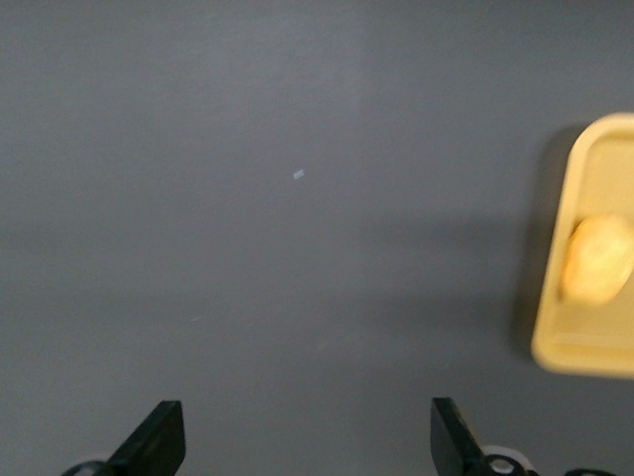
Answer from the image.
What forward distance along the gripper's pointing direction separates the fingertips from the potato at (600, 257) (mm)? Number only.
242

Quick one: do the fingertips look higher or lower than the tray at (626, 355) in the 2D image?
Lower.

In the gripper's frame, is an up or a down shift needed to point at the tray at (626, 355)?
down

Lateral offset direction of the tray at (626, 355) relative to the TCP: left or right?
right

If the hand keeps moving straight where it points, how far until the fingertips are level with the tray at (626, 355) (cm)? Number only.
29.6

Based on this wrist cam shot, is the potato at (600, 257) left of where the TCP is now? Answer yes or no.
No.

